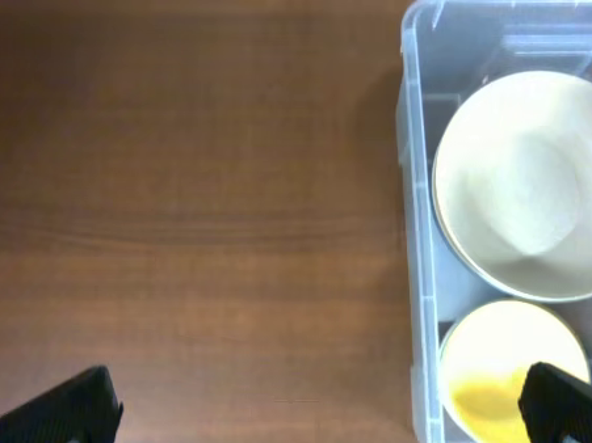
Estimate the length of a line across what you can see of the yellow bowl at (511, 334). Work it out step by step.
True size ≈ 12.4 cm
Edge pixels: (462, 428), (553, 313)
Apparent size = sqrt((553 - 462)^2 + (428 - 313)^2) = 147 px
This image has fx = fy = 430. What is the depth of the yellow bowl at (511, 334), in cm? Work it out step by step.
Distance from the camera = focal length * true size / apparent size = 430 * 12.4 / 147 = 36.3 cm
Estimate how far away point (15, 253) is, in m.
0.43
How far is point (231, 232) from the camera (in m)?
0.44
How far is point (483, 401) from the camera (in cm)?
38.6
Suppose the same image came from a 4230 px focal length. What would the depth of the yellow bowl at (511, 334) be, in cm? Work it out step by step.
Distance from the camera = focal length * true size / apparent size = 4230 * 12.4 / 147 = 356.8 cm
